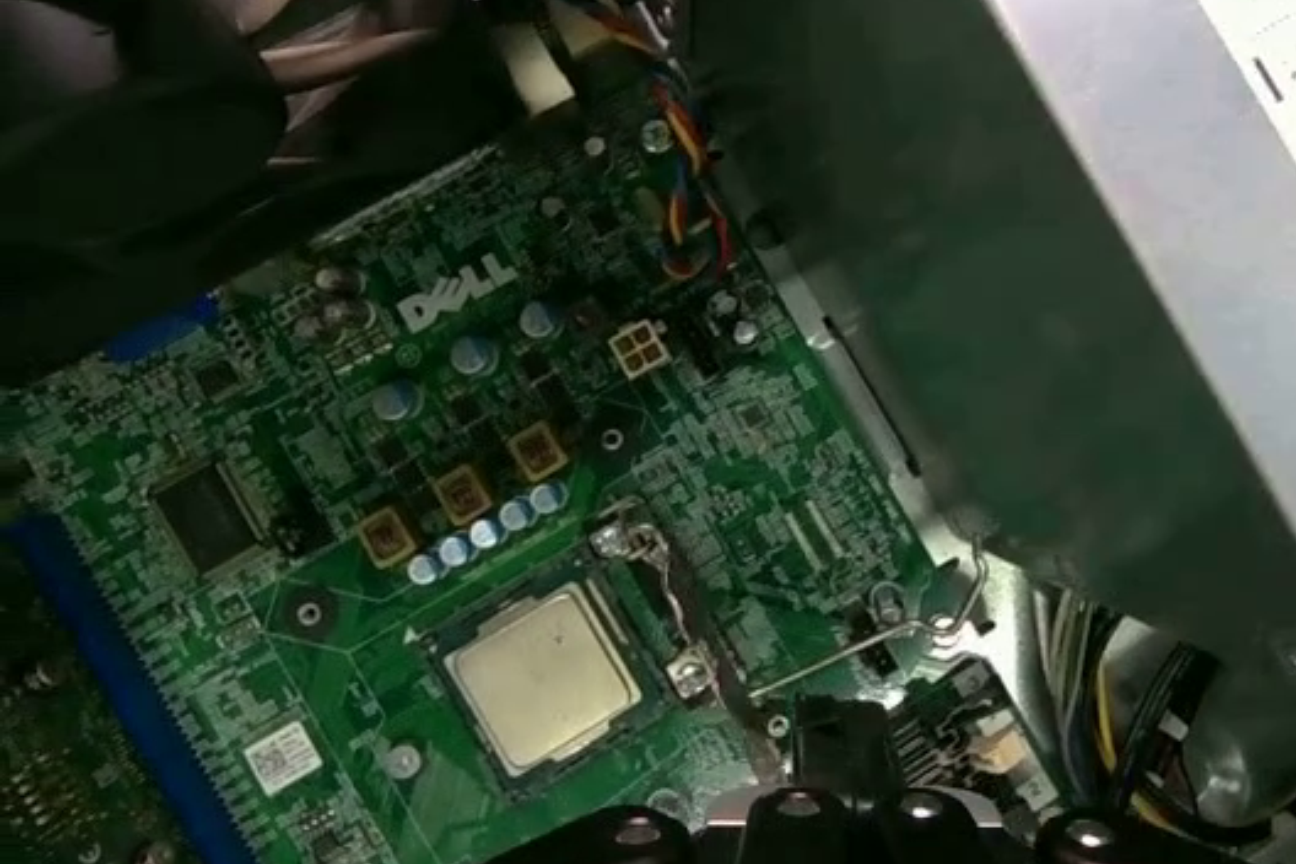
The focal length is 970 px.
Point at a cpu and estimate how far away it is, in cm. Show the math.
Pixel: (536, 673)
Edge pixels: (474, 718), (620, 638)
Size in the image = √((620 − 474)² + (718 − 638)²) = 166 px
Real size ≈ 3.5 cm
Distance from the camera = focal length × real size ÷ size in the image = 970 × 3.5 ÷ 166 = 20.5 cm
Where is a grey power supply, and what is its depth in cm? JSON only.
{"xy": [1176, 141], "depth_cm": 8.8}
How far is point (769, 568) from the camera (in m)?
0.222
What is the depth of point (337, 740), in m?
0.209
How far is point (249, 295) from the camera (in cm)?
21.2
